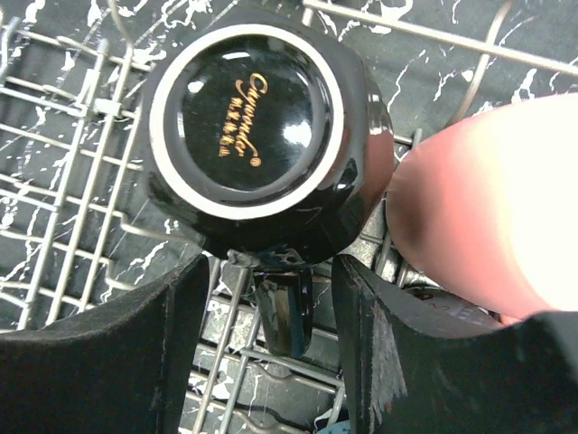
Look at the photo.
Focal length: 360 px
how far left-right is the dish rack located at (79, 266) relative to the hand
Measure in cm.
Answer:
11.8 centimetres left
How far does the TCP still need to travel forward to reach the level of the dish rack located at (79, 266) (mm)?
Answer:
34 millimetres
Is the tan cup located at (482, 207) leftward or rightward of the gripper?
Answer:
right
